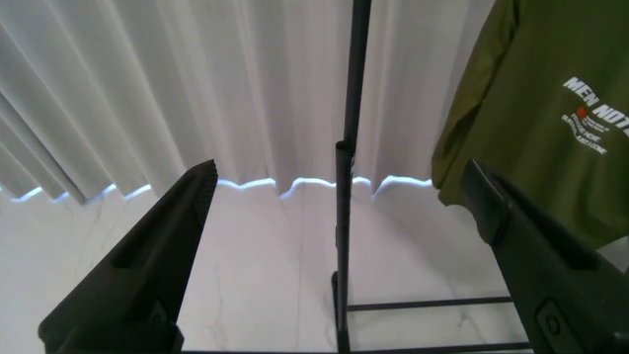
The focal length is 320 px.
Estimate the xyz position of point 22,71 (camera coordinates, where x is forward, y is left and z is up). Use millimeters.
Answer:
(1036, 959, 346)

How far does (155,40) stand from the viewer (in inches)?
39.71

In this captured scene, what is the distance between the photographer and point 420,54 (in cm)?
104.8

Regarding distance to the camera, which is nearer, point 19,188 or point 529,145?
point 529,145

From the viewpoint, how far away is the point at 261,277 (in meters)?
1.15

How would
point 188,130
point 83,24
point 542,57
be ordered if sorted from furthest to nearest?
point 188,130 → point 83,24 → point 542,57

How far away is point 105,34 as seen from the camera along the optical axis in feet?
3.16

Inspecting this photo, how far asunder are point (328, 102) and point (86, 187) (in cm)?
113.3

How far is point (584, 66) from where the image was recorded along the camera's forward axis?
0.44m

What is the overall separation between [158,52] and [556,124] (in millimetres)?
1087

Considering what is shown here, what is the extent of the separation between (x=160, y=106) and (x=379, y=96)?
0.78 m

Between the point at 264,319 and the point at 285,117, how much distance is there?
2.396 ft

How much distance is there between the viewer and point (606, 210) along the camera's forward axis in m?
0.49

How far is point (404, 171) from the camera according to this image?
1.42 meters

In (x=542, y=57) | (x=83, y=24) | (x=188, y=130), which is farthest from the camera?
(x=188, y=130)

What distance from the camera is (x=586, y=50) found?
43.4cm

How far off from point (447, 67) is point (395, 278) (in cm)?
74.3

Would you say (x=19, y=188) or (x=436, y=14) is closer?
(x=436, y=14)

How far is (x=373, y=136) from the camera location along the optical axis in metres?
1.26

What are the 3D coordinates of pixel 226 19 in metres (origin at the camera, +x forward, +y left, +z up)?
(0.975, 0.268, 0.482)

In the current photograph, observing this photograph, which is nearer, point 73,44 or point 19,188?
point 73,44

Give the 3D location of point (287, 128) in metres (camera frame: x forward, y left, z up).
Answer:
(1.290, 0.106, 0.196)

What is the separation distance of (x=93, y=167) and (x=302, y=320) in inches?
43.00
